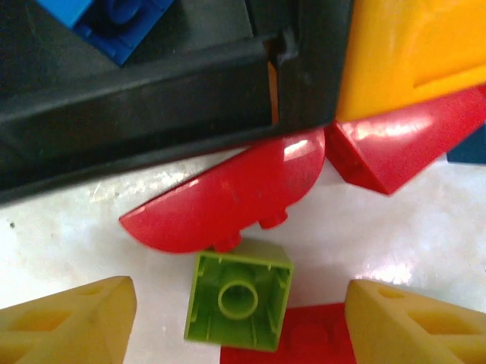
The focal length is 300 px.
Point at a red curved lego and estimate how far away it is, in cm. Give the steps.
Pixel: (227, 201)
Edges: (149, 246), (324, 154)
Size in pixels = sqrt((324 - 149)**2 + (246 - 154)**2) = 198 px
True size ~ 5.6 cm
Depth = focal length * true size / size in pixels = 300 * 5.6 / 198 = 8.5 cm
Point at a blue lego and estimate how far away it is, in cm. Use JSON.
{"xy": [115, 19], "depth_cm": 8.2}
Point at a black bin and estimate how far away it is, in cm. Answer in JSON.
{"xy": [153, 92], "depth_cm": 6.3}
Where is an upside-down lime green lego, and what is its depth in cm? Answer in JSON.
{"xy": [237, 302], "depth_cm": 10.4}
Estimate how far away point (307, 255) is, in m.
0.120
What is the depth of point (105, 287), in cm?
8.2
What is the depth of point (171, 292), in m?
0.121
